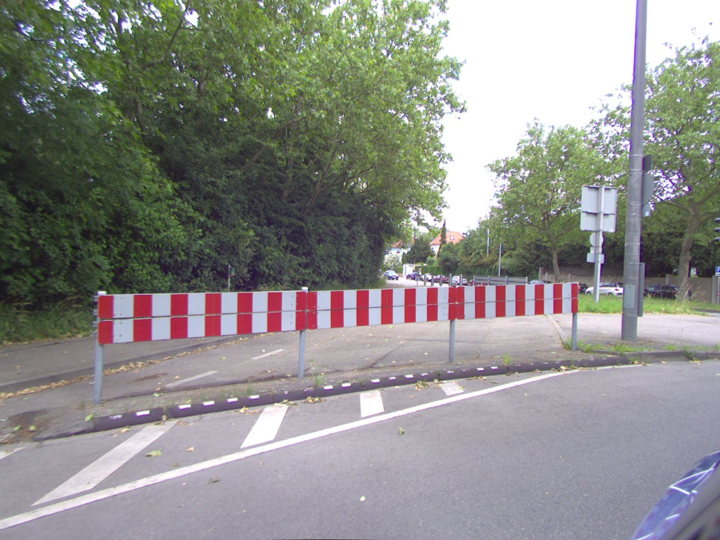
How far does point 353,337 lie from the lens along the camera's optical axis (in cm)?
996

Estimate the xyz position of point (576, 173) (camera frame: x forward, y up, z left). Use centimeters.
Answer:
(2886, 578, -1337)

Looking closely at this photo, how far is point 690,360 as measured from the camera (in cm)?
768

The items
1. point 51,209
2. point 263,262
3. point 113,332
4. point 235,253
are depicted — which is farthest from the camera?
point 263,262

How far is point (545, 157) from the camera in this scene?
35.8m

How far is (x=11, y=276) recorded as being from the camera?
24.5 ft

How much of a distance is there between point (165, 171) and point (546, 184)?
2974 cm

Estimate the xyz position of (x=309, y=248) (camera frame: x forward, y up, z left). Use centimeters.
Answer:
(1900, 90, 216)

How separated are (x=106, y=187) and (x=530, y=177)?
33280 mm

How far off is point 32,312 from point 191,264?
14.3 ft

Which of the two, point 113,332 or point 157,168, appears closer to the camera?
point 113,332

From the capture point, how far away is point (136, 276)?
32.5ft

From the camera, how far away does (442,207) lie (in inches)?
1138

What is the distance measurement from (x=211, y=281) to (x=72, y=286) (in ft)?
15.1

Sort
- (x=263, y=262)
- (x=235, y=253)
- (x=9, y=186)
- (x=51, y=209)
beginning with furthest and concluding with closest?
(x=263, y=262), (x=235, y=253), (x=51, y=209), (x=9, y=186)

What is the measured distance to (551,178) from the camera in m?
34.3

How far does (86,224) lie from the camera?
27.5ft

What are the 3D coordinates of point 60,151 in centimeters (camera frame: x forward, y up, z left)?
(787, 211, 556)

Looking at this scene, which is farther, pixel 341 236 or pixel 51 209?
pixel 341 236

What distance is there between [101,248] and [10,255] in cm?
159

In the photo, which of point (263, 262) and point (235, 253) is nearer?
point (235, 253)

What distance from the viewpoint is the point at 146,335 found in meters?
4.88

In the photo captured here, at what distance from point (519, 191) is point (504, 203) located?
10.5ft
